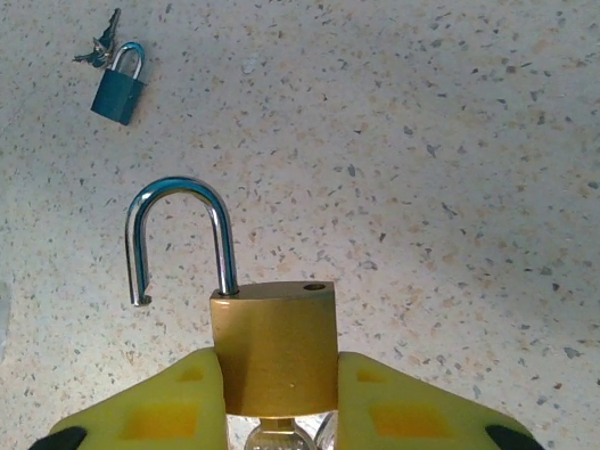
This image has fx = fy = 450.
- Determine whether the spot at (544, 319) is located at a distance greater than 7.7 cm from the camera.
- Yes
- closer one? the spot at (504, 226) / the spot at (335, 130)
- Of the spot at (504, 226) and the spot at (335, 130), the camera is closer to the spot at (504, 226).
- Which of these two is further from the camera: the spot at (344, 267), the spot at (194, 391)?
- Comparing how far the spot at (344, 267) and the spot at (194, 391) are from the camera, the farther is the spot at (344, 267).
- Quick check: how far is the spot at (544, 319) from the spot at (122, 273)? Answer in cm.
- Straight-line distance, the spot at (544, 319) to the spot at (122, 273): 18.8 cm.
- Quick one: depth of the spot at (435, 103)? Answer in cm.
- The depth at the spot at (435, 103) is 17.0 cm.
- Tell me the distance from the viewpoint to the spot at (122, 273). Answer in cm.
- The distance between the lens and the spot at (122, 273) is 22.5 cm.
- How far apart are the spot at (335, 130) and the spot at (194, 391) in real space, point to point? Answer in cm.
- Between the spot at (335, 130) and the spot at (194, 391), the distance is 13.4 cm.
